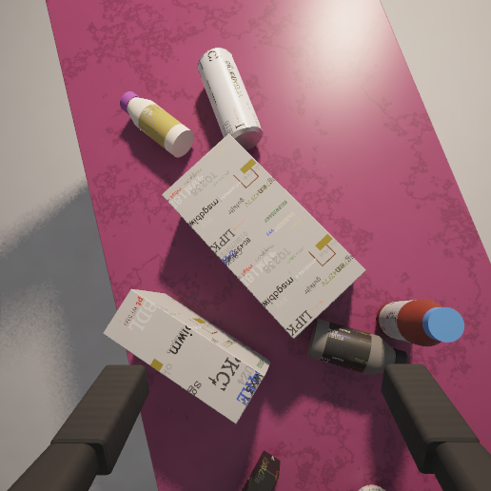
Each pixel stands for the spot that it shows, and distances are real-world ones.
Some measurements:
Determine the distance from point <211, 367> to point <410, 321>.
0.206 m

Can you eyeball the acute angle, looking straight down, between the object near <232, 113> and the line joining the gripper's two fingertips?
70°

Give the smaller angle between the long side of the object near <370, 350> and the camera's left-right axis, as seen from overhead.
16°

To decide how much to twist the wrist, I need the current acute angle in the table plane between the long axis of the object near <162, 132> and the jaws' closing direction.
40°

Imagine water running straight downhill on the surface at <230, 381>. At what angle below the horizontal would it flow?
0°

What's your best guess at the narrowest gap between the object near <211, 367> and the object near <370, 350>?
0.048 m

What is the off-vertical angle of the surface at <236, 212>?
90°

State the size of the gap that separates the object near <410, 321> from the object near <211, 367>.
0.147 m

